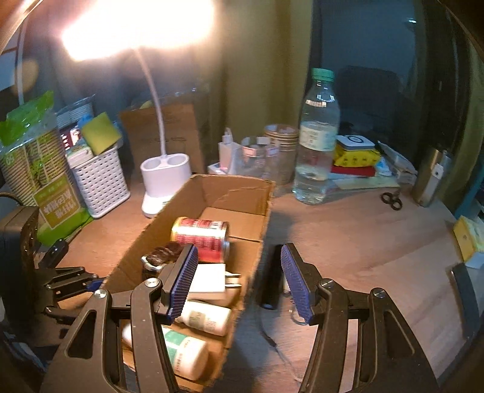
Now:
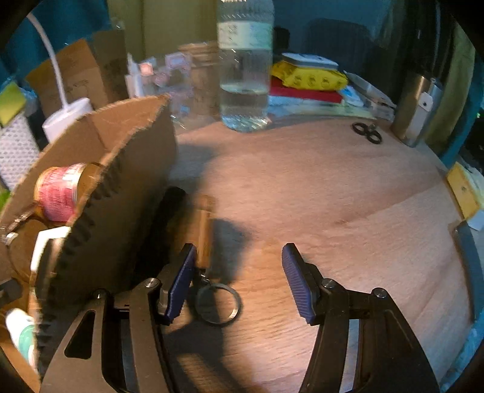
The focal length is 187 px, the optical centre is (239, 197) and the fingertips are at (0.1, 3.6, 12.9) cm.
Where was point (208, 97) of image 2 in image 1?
[283, 173]
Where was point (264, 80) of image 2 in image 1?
[328, 170]
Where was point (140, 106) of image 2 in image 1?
[250, 182]
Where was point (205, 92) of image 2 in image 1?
[281, 169]
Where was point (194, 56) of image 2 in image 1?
[280, 143]
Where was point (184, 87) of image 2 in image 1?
[267, 163]
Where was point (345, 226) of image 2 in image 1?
[369, 270]
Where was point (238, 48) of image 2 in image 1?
[316, 149]
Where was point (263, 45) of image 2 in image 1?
[331, 148]
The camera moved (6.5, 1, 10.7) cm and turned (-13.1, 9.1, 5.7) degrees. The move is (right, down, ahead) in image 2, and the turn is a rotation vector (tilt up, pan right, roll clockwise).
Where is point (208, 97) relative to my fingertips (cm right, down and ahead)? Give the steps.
Match in image 1: (283, 173)
Lens distortion: too large to triangulate
Depth ≈ 23.4 cm
Right of the camera ≈ -4.4 cm
Down from the camera ≈ -14.2 cm
Offset = (right, down, depth) - fingertips = (-4.4, -14.2, 23.4) - (0.1, 3.6, 12.9) = (-4.5, -17.8, 10.5) cm
Would the fingertips close on that exact spot? no
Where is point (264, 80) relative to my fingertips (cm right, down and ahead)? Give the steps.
Match in image 1: (328, 170)
Lens distortion: too large to triangulate
Depth ≈ 18.1 cm
Right of the camera ≈ 2.9 cm
Down from the camera ≈ -13.4 cm
Offset = (right, down, depth) - fingertips = (2.9, -13.4, 18.1) - (0.1, 3.6, 12.9) = (2.8, -17.0, 5.2) cm
Would the fingertips close on that exact spot? no
